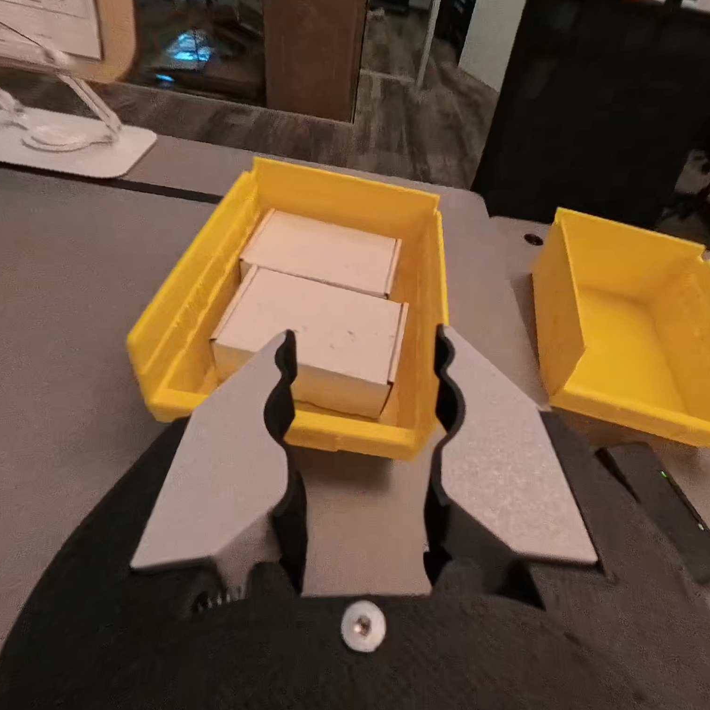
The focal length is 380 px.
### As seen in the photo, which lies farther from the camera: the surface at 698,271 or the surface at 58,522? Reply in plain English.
It's the surface at 698,271.

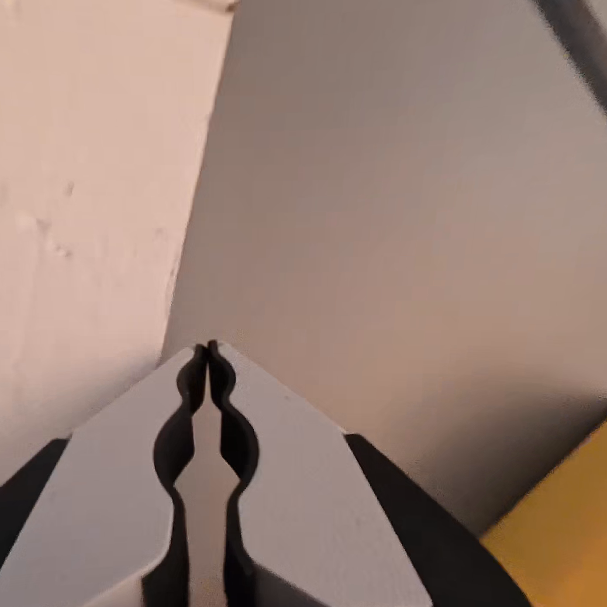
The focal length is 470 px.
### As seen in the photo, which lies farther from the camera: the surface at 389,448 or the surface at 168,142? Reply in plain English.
It's the surface at 389,448.

